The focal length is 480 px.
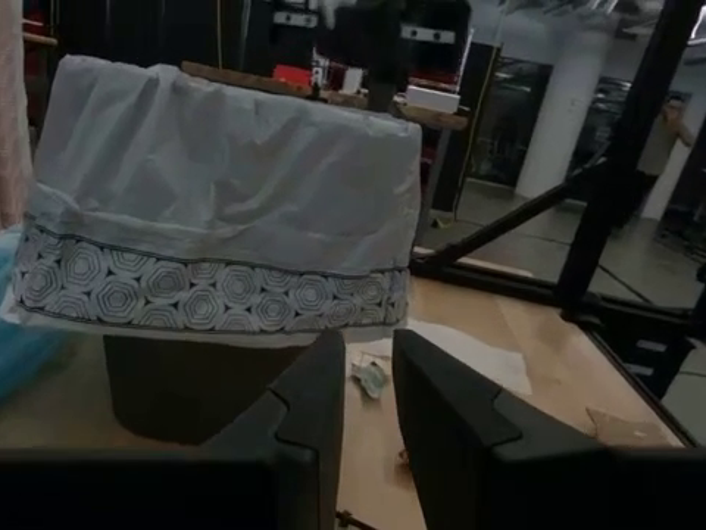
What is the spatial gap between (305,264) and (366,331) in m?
0.049

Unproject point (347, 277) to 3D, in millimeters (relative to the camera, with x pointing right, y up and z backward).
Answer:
(-3, -7, -251)

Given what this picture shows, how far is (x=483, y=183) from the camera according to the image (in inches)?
208.51

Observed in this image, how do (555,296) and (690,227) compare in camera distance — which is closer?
(555,296)

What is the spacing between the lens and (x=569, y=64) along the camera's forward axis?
16.389ft

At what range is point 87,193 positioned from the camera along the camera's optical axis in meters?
0.214

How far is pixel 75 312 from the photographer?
8.37 inches

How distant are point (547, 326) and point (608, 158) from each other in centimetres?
26.2

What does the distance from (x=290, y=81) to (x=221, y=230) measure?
316.4 centimetres

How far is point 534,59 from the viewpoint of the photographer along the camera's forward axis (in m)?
5.025

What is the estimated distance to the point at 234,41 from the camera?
3.579 meters

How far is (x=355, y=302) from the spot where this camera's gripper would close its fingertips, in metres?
0.142

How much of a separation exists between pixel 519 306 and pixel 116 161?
0.670 m

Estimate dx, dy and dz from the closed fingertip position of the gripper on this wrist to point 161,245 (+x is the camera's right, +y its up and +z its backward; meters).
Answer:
(-0.097, 0.030, -0.114)

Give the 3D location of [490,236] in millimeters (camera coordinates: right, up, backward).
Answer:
(219, 46, -776)

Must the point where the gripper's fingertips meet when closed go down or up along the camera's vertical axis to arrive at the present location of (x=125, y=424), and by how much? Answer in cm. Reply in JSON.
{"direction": "down", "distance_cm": 9.2}

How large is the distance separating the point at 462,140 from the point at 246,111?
4026mm

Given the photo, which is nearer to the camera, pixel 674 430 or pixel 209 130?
pixel 209 130

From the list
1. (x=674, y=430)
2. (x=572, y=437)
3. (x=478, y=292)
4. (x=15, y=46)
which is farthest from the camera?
(x=15, y=46)

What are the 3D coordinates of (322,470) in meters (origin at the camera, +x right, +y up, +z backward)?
(-0.004, -0.027, -0.061)

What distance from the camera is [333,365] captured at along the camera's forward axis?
3.33 inches

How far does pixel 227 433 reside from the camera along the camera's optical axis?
0.061 m

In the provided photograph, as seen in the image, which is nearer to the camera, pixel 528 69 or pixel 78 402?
pixel 78 402

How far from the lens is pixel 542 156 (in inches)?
205.02

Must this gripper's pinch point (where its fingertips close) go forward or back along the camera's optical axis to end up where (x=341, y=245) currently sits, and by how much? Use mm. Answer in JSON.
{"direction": "forward", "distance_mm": 139}

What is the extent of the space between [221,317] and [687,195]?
5901 millimetres

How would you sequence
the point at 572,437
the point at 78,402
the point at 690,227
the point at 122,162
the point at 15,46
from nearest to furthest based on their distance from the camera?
the point at 572,437 → the point at 122,162 → the point at 78,402 → the point at 15,46 → the point at 690,227
